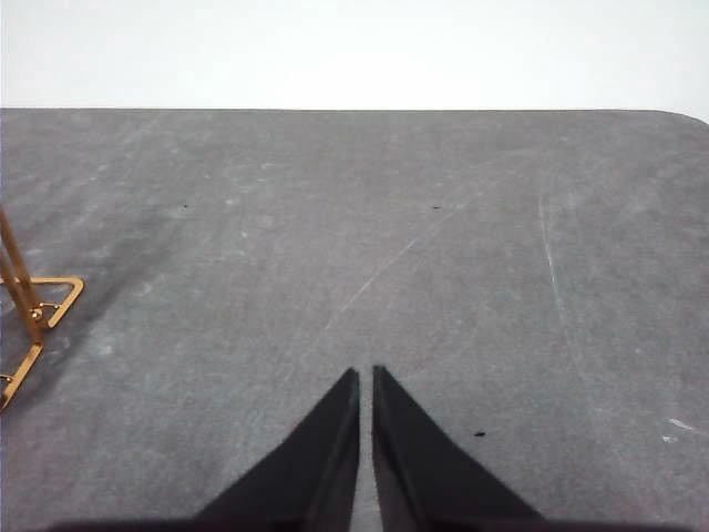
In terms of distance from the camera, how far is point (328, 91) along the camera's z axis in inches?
26.49

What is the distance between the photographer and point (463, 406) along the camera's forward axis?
0.861 ft

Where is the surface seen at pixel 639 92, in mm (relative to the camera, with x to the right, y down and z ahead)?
(369, -229, 669)

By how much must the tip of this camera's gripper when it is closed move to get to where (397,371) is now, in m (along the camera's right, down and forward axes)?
(0.018, 0.031, 0.159)

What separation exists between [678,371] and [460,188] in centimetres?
25.3

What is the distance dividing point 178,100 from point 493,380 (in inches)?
23.25

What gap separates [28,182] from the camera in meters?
0.489

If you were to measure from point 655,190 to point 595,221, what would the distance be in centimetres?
10.2

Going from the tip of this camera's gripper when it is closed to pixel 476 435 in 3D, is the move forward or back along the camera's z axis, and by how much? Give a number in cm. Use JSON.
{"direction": "forward", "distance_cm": 12.4}

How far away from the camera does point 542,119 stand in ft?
2.165

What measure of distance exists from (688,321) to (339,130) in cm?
43.2

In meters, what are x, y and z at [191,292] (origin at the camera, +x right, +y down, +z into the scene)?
(-0.118, 0.019, 0.344)

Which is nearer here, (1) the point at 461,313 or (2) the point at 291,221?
(1) the point at 461,313

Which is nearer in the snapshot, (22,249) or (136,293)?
(136,293)

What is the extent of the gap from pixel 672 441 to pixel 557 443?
0.057 meters

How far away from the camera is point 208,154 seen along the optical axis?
54.9 cm

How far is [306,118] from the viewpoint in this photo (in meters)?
0.659

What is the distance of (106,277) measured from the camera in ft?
1.171

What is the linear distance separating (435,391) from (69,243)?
0.311 metres

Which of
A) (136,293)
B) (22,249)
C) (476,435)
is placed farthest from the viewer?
(22,249)

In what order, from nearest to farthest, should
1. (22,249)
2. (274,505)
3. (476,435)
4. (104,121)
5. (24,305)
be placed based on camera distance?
(274,505) < (476,435) < (24,305) < (22,249) < (104,121)

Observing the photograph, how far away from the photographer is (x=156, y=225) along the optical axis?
41.9 cm

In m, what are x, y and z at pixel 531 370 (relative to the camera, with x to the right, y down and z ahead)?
(0.095, 0.060, 0.283)

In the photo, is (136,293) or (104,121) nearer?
(136,293)

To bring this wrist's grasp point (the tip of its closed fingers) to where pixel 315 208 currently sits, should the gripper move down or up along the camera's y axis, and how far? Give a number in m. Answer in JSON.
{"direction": "up", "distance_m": 0.079}

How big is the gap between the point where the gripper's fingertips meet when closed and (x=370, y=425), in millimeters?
138

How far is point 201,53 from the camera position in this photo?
0.649 m
